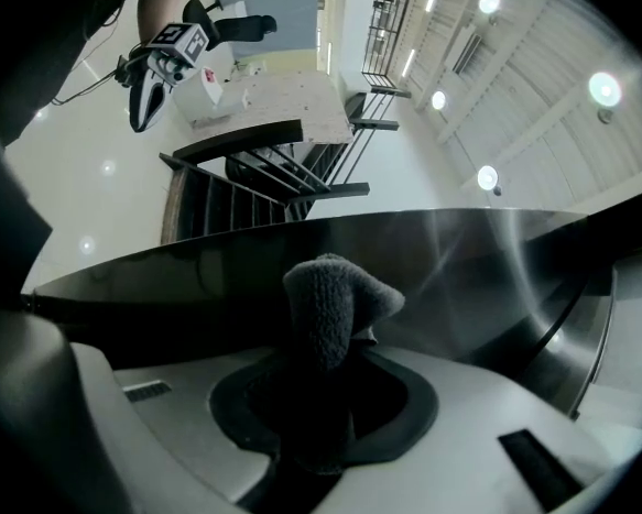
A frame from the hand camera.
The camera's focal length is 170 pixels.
Which one's further back, the spot at (332, 206) or the spot at (171, 238)?
The spot at (332, 206)
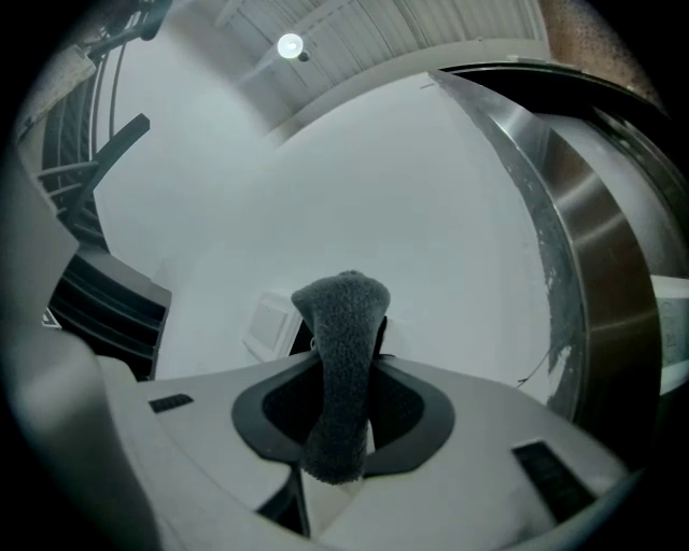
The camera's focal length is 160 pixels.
Which one's further back, the spot at (211, 368) or the spot at (385, 232)?
The spot at (211, 368)
